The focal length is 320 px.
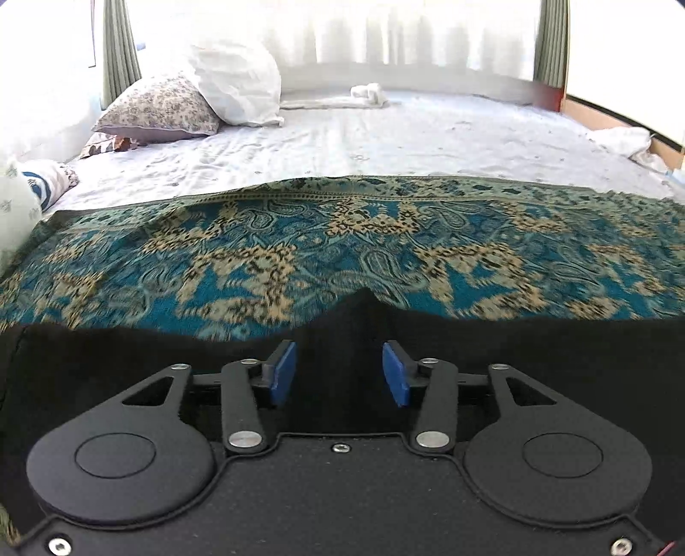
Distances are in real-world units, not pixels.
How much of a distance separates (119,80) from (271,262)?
153.1cm

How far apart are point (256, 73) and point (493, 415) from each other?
3.354 ft

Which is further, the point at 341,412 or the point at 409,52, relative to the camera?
the point at 409,52

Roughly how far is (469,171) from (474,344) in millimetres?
405

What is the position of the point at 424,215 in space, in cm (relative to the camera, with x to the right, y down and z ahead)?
(10.2, -6.6, 37.9)

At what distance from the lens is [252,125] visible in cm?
81.4

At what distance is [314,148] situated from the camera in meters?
0.62

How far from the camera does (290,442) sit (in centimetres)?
6.0

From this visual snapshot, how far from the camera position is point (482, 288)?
273mm

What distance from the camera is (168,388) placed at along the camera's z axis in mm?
82

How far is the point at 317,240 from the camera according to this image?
1.115 feet

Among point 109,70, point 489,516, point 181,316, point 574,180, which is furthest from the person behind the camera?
point 109,70

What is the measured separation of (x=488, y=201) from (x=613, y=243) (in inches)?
8.18

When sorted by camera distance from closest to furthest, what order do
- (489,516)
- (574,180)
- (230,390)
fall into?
(489,516) < (230,390) < (574,180)

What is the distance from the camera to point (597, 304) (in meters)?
0.24

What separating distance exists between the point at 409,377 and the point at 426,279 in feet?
0.66

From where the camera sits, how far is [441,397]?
0.250 feet

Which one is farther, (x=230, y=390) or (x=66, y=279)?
(x=66, y=279)

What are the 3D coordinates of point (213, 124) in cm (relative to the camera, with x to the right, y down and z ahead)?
(-37.6, -42.8, 82.1)

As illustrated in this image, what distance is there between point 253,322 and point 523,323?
0.705ft

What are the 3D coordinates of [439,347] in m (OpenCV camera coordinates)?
(0.063, 0.050, 0.195)

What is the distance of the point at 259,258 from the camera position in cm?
32.0

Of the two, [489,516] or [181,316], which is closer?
[489,516]
